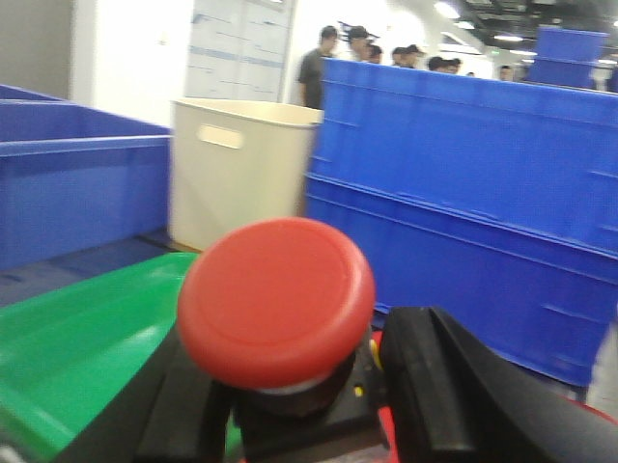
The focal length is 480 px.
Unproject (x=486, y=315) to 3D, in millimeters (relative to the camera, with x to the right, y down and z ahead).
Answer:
(219, 120, 591)

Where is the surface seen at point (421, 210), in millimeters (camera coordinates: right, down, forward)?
(144, -10, 606)

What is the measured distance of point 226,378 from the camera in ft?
0.255

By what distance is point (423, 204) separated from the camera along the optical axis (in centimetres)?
60.2

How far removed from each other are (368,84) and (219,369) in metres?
0.575

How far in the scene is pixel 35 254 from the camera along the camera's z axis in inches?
25.48

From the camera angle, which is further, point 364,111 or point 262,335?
point 364,111

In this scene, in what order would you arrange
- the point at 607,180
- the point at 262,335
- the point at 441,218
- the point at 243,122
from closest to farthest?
the point at 262,335
the point at 607,180
the point at 441,218
the point at 243,122

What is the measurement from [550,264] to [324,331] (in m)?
0.536

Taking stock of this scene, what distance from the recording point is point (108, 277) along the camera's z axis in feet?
1.902

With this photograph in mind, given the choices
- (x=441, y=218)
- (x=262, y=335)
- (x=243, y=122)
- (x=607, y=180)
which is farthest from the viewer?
(x=243, y=122)

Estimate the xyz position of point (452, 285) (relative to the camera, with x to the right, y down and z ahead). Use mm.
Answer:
(183, 86, 606)

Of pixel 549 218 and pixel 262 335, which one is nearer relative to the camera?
pixel 262 335

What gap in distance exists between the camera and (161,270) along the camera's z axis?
0.647 metres

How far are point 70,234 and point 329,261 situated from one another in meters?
0.685

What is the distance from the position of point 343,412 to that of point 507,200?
521 mm

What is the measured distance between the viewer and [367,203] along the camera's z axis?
64.0 cm

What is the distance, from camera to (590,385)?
1.824 ft

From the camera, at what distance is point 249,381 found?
3.02 inches

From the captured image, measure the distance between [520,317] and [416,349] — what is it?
54.1 cm

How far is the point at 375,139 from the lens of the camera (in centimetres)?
62.3
